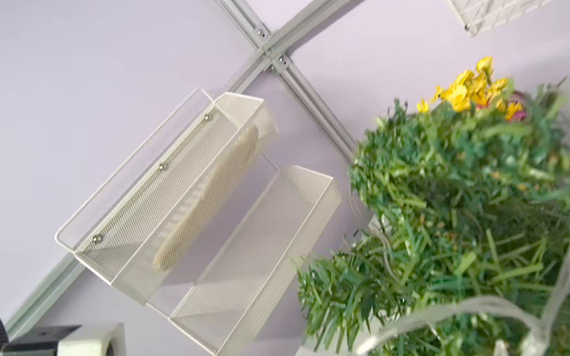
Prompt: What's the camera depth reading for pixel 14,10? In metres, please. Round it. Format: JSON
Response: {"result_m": 0.62}

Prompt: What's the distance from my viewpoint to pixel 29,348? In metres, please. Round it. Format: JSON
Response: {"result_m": 0.19}

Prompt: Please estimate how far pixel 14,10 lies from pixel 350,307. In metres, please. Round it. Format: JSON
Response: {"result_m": 0.67}

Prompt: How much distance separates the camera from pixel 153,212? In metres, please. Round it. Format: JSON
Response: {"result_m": 0.65}

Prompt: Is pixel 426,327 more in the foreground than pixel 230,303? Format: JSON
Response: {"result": true}

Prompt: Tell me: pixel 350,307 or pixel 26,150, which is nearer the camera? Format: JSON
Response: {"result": "pixel 350,307"}

